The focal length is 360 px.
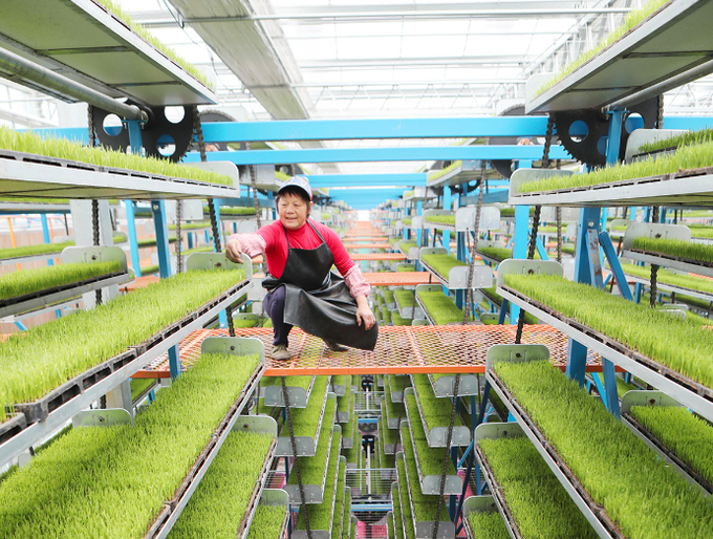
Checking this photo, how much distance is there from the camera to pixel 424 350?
7.94ft

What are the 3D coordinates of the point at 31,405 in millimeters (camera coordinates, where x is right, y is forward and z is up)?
(-639, 704, -267)

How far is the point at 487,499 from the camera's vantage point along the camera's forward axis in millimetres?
2117

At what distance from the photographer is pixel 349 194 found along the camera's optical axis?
41.8 ft

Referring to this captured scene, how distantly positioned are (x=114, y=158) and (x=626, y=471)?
1.99m

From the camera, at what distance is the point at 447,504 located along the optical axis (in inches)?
140

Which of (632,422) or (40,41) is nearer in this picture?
(40,41)

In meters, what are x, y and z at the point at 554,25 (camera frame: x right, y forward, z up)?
(3.06, 5.53, 3.78)

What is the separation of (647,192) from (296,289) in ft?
5.15

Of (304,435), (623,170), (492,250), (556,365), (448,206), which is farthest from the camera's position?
(448,206)

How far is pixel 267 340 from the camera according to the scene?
8.59 ft

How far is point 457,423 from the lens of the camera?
318 cm

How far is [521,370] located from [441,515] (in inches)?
76.5

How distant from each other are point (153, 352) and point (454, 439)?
2341 mm

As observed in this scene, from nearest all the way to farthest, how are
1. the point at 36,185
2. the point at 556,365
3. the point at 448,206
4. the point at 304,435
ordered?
the point at 36,185 → the point at 556,365 → the point at 304,435 → the point at 448,206

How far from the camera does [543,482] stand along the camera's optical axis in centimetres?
167

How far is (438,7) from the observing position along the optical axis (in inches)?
167

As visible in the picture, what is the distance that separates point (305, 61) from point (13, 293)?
6.23 meters

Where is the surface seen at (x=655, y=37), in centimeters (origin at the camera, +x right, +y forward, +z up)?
(103, 123, 80)

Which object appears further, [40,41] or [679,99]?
[679,99]

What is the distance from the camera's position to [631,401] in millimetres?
1862

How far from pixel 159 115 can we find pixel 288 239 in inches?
43.5

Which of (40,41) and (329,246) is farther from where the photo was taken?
(329,246)
